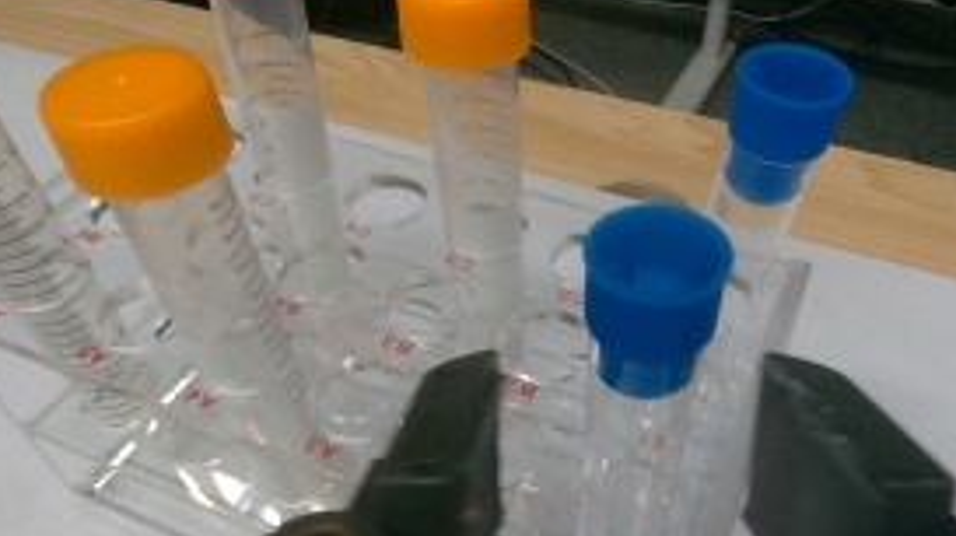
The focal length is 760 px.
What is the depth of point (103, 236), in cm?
15.4
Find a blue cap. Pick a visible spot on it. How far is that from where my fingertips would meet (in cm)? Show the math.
Where the fingertips would meet: at (612, 418), depth ~ 11.2 cm
Blue cap: at (796, 85), depth ~ 10.8 cm
Forward = object depth - fingertip depth = 10.8 - 11.2 = -0.4 cm
Right of the fingertips ~ 2.6 cm
Down from the fingertips ~ -4.8 cm
Distance = sqrt(forward**2 + right**2 + down**2) = sqrt((-0.4)**2 + 2.6**2 + (-4.8)**2) = 5.5 cm
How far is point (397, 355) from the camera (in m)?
0.136
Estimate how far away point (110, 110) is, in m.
0.093
